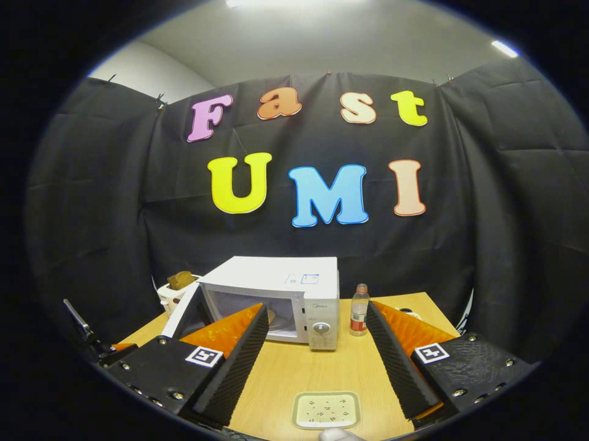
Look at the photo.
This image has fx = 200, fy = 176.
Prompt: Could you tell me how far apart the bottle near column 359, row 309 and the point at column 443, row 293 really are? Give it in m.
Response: 0.632 m.

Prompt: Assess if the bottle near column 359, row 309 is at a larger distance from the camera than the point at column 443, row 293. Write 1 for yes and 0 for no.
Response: 0

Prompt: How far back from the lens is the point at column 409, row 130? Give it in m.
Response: 0.762 m.

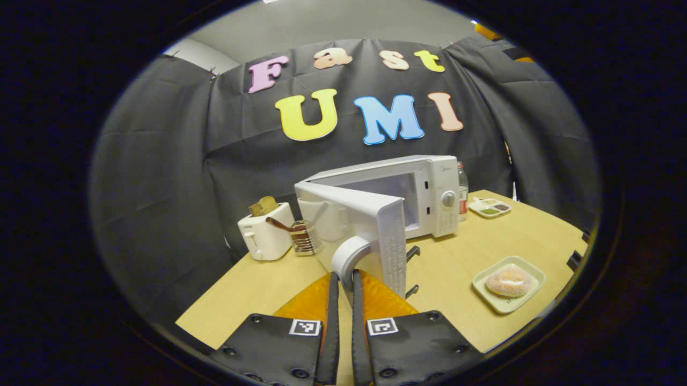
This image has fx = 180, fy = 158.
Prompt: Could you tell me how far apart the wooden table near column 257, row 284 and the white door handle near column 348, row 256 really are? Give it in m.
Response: 0.423 m.

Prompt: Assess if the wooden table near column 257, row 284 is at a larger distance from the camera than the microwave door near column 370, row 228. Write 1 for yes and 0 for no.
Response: 1

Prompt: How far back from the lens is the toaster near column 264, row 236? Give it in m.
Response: 0.495 m.

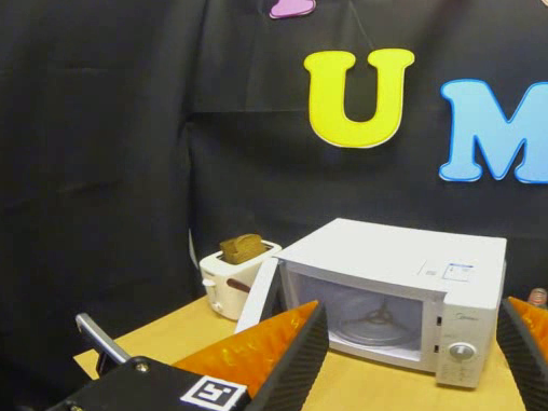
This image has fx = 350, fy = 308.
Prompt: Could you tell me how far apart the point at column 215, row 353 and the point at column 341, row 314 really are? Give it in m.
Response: 0.596 m.

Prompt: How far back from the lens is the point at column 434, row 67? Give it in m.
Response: 0.763 m.

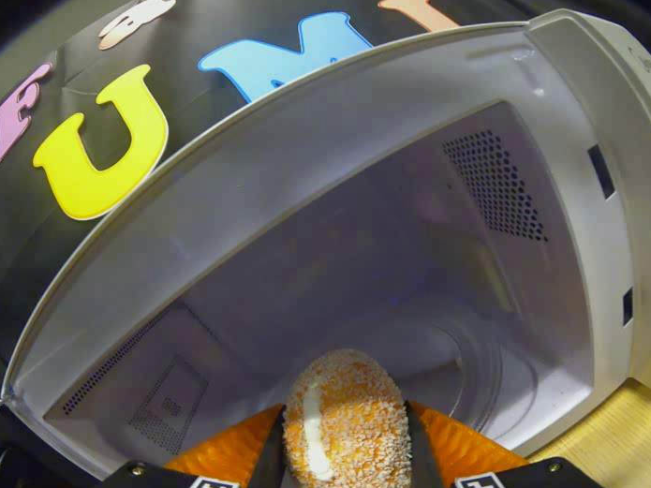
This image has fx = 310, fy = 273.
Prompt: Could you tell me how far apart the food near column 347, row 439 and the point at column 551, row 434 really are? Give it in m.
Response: 0.118 m.

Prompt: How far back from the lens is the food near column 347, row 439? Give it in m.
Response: 0.095 m.

